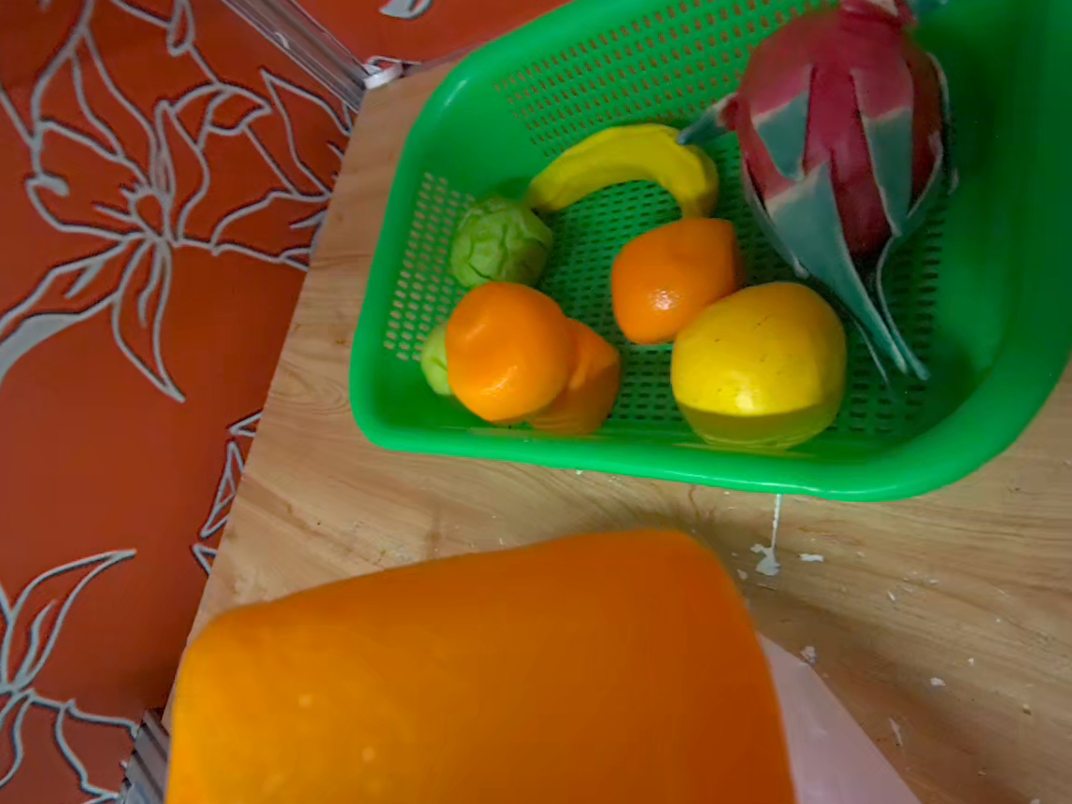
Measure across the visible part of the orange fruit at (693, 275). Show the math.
True span ≈ 6.7 cm
Edge pixels: (612, 296), (742, 263)
Span in pixels = √((742 − 612)² + (296 − 263)²) = 134 px
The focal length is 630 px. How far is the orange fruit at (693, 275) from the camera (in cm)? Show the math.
Distance from the camera = focal length × true span / span in pixels = 630 × 6.7 / 134 = 31.5 cm
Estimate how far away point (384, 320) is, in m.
0.444
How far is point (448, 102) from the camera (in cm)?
44.8
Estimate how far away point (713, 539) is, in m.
0.347
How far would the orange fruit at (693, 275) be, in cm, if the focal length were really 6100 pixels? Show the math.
Distance from the camera = focal length × true span / span in pixels = 6100 × 6.7 / 134 = 305.0 cm
